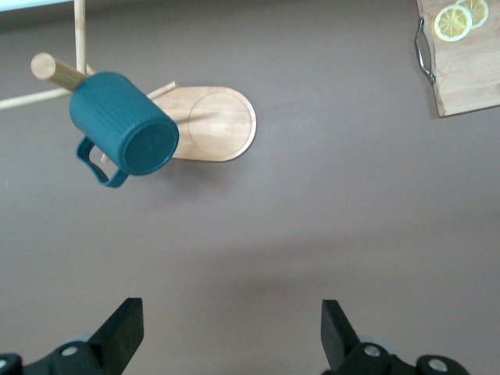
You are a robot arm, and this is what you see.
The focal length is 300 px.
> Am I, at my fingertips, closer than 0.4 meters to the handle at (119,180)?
Yep
